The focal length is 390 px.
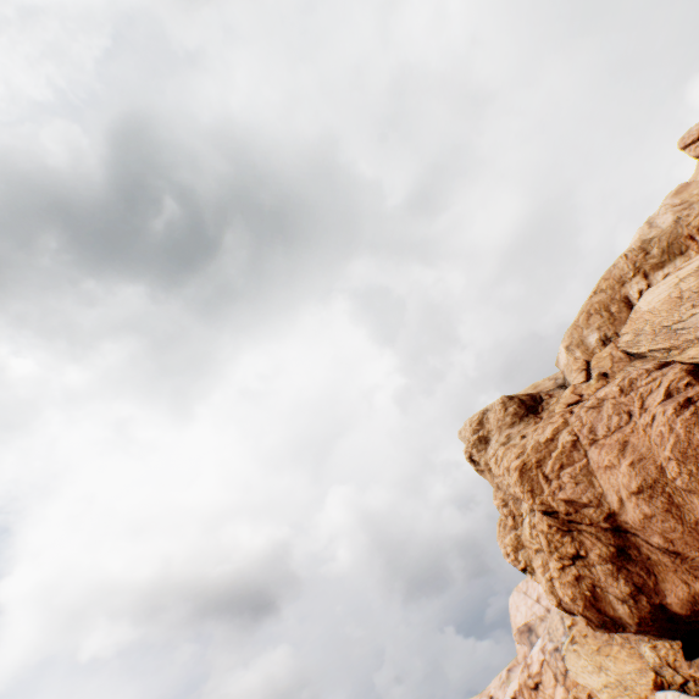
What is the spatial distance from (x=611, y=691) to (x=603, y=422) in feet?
218

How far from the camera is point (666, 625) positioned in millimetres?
23042

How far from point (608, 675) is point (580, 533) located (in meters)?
61.5

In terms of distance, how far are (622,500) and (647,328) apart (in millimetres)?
12194

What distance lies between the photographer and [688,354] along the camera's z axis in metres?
22.8

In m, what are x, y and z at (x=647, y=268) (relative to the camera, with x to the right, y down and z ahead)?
(24.86, -6.61, 31.89)

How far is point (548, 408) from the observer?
37.8m

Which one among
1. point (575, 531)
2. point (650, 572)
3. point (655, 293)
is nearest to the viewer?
point (650, 572)

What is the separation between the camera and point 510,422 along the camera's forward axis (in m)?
38.8

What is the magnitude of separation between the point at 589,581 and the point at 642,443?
9394 millimetres

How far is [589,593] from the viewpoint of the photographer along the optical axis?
24.4 m

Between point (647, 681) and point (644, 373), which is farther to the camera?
point (647, 681)

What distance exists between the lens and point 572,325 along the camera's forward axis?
119ft

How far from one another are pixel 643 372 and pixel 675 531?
8.57 m

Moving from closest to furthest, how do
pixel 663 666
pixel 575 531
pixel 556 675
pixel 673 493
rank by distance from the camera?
pixel 673 493 → pixel 575 531 → pixel 663 666 → pixel 556 675

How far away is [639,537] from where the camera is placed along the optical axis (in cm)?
2215

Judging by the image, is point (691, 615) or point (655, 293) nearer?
point (691, 615)

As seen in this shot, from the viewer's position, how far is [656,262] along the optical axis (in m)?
31.7

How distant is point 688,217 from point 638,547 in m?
25.8

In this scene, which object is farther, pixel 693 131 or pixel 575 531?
pixel 693 131

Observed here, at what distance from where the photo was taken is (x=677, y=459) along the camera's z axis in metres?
20.2

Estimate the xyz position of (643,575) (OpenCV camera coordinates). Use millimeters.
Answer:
(16917, 12686, 22325)

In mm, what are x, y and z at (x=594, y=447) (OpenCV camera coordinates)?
(15660, 6050, 24492)
